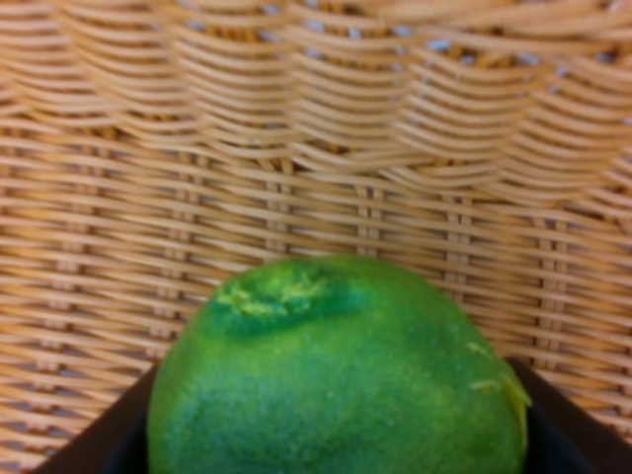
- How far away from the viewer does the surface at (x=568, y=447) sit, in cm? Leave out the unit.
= 10.0
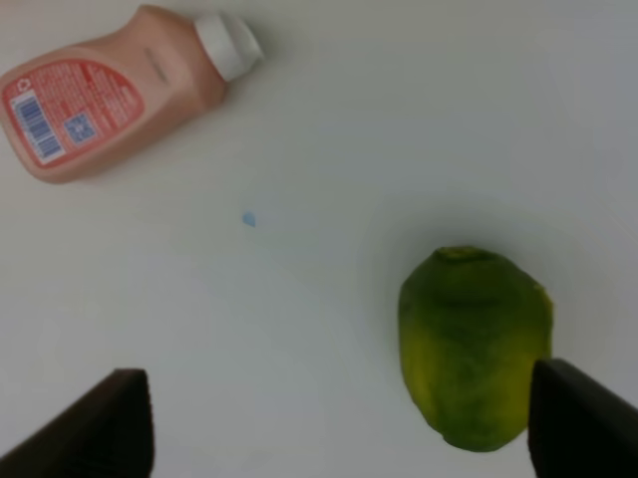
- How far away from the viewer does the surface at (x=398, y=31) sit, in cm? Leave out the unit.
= 28.3
